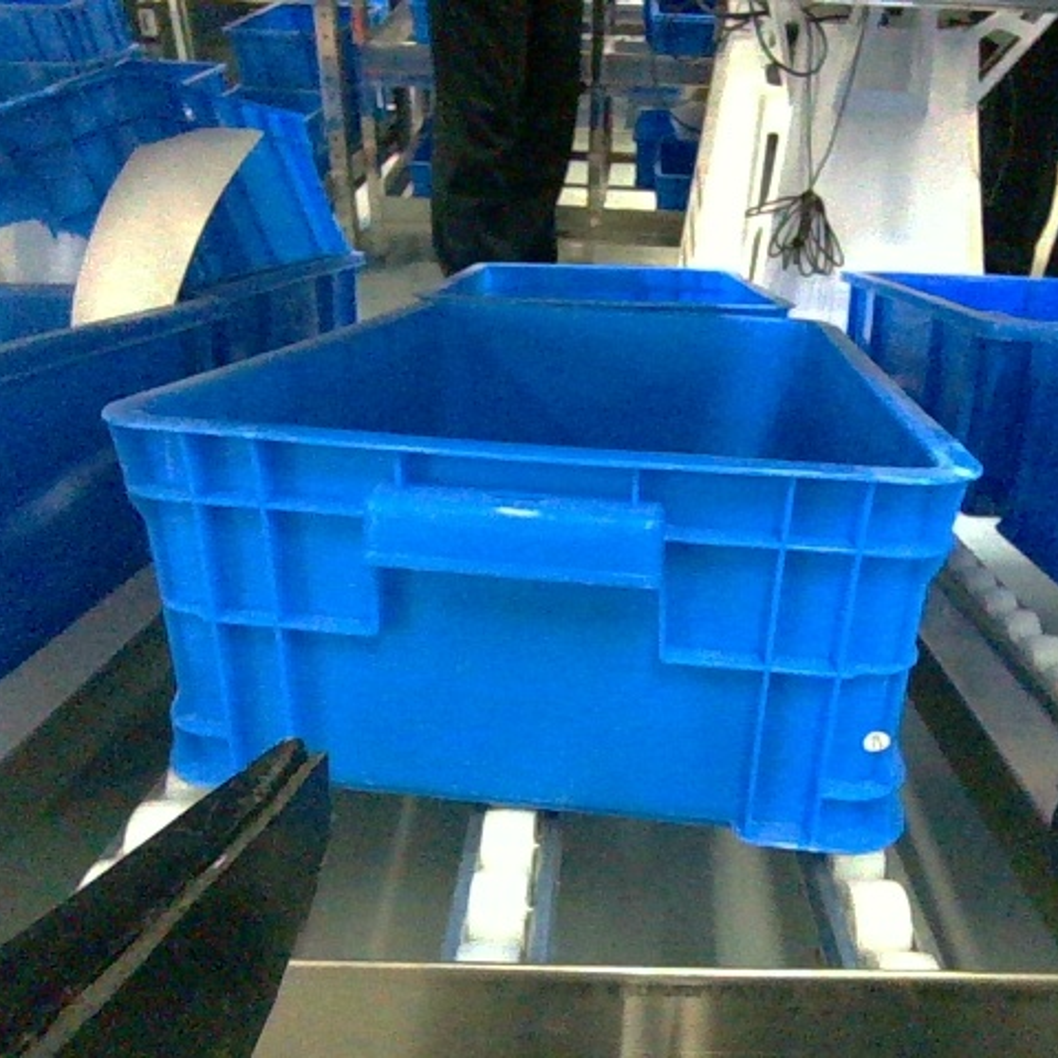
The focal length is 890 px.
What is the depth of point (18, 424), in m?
0.435
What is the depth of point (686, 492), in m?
0.300
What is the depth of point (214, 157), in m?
0.634
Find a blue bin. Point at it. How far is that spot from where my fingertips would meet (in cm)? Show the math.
Where the fingertips would meet: at (703, 751), depth: about 10.0 cm
Blue bin: at (512, 552), depth: about 29.9 cm
Ahead = object depth - fingertip depth = 29.9 - 10.0 = 19.9 cm
Right of the fingertips: about -4.7 cm
Down from the fingertips: about -2.2 cm
Total distance = sqrt(ahead^2 + right^2 + down^2) = sqrt(19.9^2 + (-4.7)^2 + (-2.2)^2) = 20.6 cm
